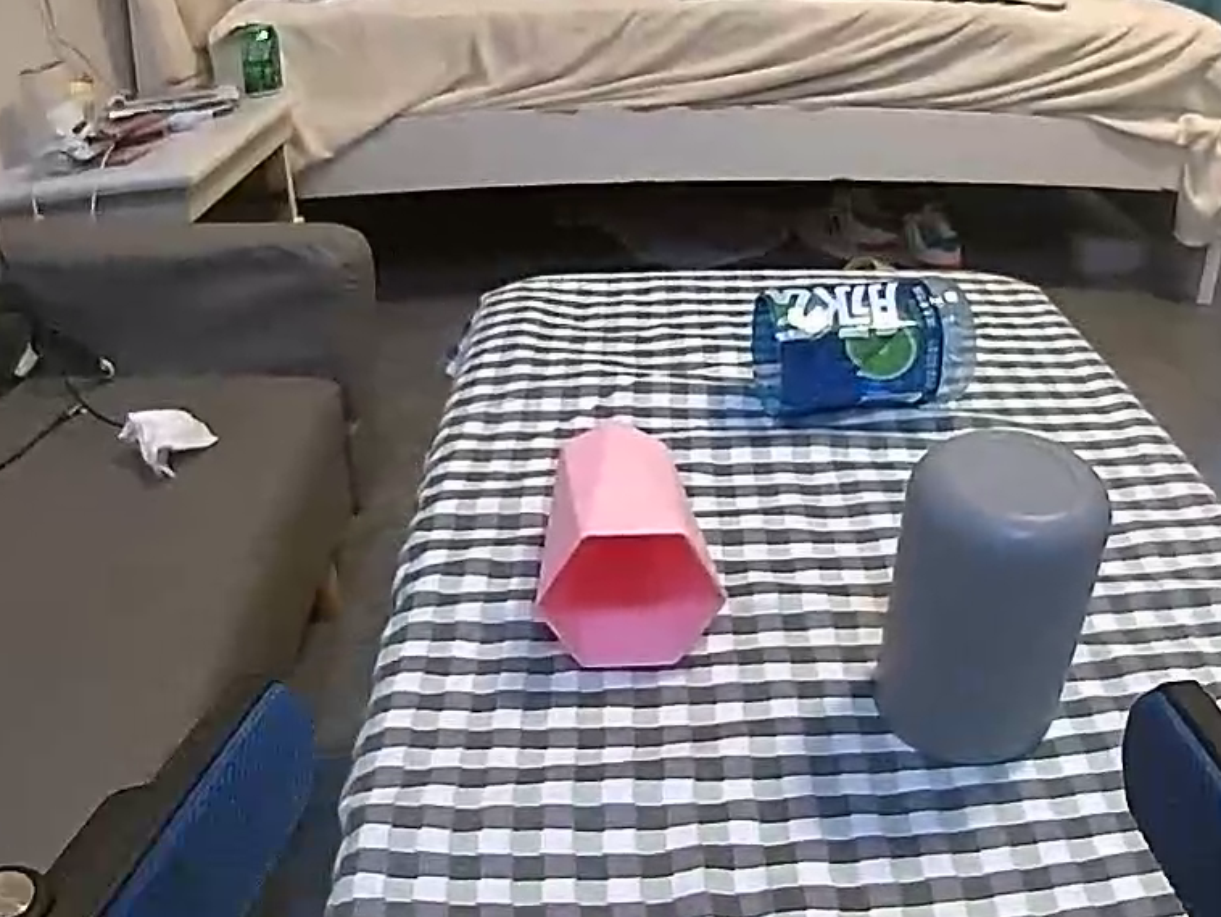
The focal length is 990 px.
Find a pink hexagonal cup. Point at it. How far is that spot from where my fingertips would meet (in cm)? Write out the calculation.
Where the fingertips would meet: at (714, 664), depth ≈ 13.1 cm
Pink hexagonal cup: at (632, 592), depth ≈ 35.9 cm
Ahead = object depth - fingertip depth = 35.9 - 13.1 = 22.8 cm
Right of the fingertips ≈ -3.1 cm
Down from the fingertips ≈ 3.3 cm
Total distance = sqrt(ahead^2 + right^2 + down^2) = sqrt(22.8^2 + (-3.1)^2 + 3.3^2) = 23.2 cm
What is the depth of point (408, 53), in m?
1.64
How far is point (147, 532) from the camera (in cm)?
75.3
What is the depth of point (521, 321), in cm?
63.6
